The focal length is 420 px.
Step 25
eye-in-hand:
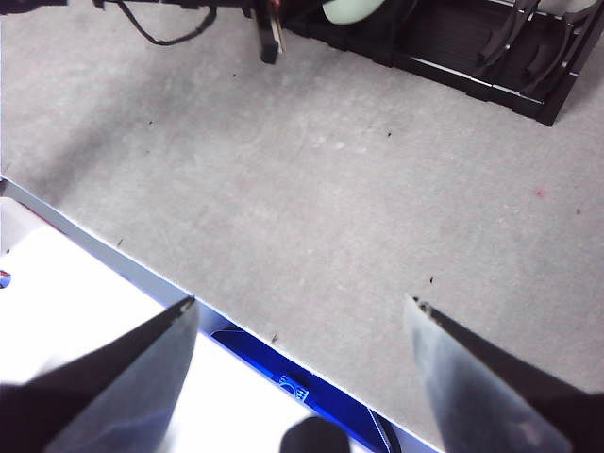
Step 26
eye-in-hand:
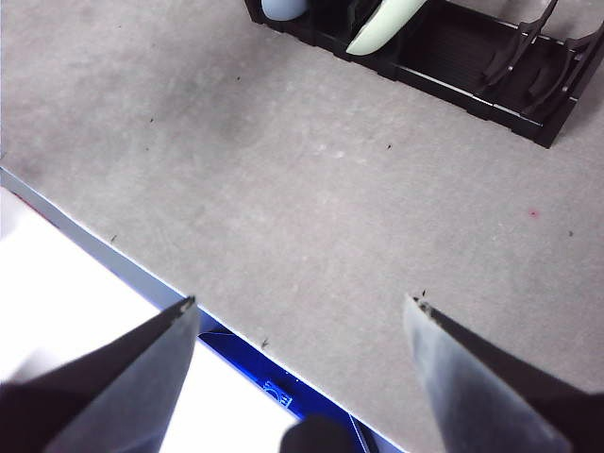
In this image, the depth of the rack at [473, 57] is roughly 48.1 cm.
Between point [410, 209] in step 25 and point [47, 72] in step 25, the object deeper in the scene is point [47, 72] in step 25.
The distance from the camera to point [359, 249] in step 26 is 43.4 cm.
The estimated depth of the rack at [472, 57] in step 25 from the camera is 46.3 cm.
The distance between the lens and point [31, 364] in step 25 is 46.4 cm.
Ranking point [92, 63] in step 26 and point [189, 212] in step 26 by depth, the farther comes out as point [92, 63] in step 26.
